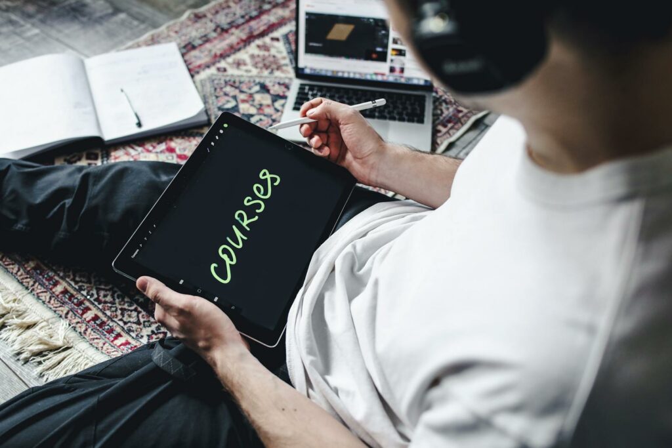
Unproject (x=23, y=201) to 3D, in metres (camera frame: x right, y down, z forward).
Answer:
(-0.64, -0.05, 1.01)

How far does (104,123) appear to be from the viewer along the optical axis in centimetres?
132

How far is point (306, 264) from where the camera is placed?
0.82 meters

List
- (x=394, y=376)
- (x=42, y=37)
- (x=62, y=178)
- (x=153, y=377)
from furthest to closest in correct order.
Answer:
(x=42, y=37)
(x=62, y=178)
(x=153, y=377)
(x=394, y=376)

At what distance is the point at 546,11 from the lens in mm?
315

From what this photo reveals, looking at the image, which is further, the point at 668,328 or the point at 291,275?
the point at 291,275

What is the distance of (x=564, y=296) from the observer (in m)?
0.43

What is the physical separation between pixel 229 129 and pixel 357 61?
0.62 meters

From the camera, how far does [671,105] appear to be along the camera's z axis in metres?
0.36

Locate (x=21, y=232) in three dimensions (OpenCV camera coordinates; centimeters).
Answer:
(-65, 2, 102)

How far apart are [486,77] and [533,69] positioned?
0.03 meters

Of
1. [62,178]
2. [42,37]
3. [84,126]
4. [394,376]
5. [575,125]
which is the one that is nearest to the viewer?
[575,125]

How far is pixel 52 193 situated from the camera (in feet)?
3.28

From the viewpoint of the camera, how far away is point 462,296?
1.67 feet

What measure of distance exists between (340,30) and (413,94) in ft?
0.89

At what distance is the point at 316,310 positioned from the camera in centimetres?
75

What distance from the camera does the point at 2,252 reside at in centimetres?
113

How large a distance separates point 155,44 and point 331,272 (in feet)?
3.79

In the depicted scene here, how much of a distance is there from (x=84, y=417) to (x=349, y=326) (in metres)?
0.42

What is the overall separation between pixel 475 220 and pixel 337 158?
50 centimetres

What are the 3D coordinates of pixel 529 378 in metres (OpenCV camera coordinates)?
(0.17, 0.13, 0.42)

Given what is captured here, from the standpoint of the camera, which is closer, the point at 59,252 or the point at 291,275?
the point at 291,275

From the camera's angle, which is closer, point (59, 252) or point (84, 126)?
point (59, 252)
